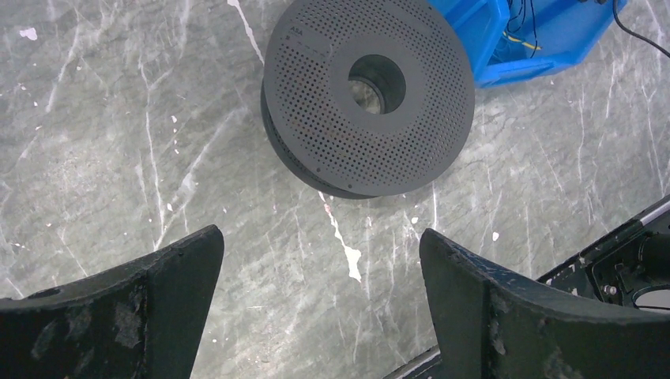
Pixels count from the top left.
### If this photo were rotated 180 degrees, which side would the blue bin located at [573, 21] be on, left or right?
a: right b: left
b: left

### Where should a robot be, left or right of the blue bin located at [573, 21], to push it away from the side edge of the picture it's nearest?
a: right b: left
a: right

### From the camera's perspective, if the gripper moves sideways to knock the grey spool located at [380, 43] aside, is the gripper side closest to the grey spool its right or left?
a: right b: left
a: right

